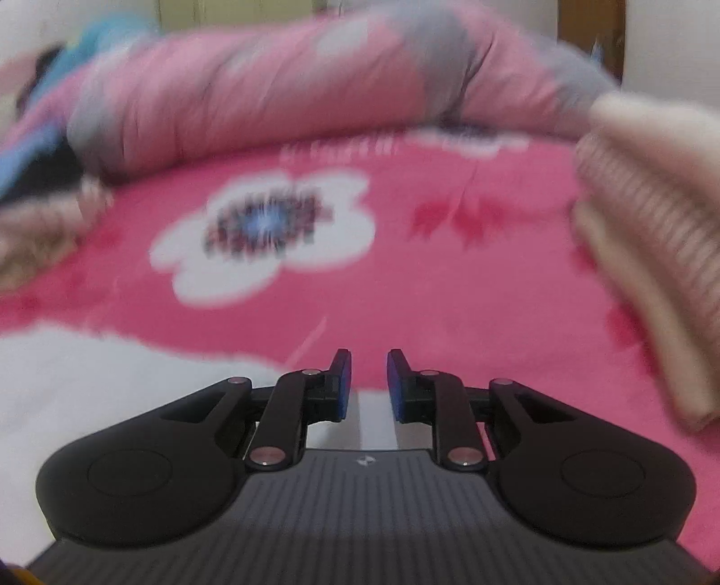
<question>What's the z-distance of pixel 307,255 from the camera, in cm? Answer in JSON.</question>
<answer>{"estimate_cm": 29.2}</answer>
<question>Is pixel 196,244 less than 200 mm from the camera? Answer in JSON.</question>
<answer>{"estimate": false}</answer>
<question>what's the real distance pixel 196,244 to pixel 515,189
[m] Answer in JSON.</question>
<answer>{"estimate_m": 0.373}</answer>
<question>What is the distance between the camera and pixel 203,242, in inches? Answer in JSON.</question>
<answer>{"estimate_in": 12.6}</answer>
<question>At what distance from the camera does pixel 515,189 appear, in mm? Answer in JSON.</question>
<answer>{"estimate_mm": 377}</answer>
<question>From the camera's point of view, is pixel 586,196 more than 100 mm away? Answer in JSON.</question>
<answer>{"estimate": true}</answer>
